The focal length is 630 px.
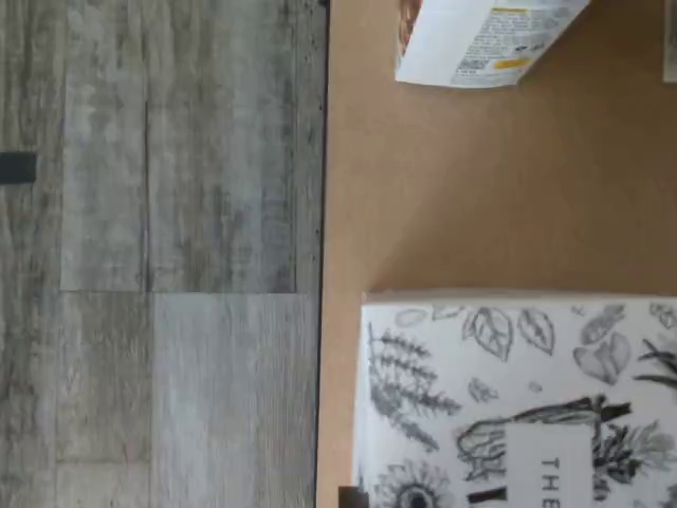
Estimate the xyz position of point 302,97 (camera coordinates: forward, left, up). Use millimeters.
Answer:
(378, 27, 99)

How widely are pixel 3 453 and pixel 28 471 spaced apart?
0.017 m

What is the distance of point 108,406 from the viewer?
1.207 ft

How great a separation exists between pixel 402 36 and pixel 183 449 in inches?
9.98

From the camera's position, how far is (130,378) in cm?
36.9

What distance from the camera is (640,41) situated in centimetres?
30.8

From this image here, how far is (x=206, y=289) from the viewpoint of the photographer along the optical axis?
37.2cm

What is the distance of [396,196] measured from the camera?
11.92 inches

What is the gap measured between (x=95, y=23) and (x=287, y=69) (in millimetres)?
115

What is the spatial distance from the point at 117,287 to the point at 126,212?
4.4cm

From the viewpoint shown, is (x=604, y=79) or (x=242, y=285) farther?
(x=242, y=285)

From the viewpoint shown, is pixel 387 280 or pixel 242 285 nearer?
pixel 387 280

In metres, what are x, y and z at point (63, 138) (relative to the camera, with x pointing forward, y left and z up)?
(0.373, 0.165, 0.074)

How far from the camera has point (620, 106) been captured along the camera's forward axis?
1.005ft

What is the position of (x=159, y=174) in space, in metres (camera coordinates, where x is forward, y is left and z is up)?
(0.374, 0.110, 0.053)

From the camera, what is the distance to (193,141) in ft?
1.232

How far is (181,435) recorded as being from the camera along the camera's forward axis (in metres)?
0.369

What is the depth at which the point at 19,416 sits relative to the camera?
36.7 centimetres

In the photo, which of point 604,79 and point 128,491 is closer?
point 604,79

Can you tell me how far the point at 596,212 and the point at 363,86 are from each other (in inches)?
4.95

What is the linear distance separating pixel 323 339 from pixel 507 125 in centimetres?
13.4
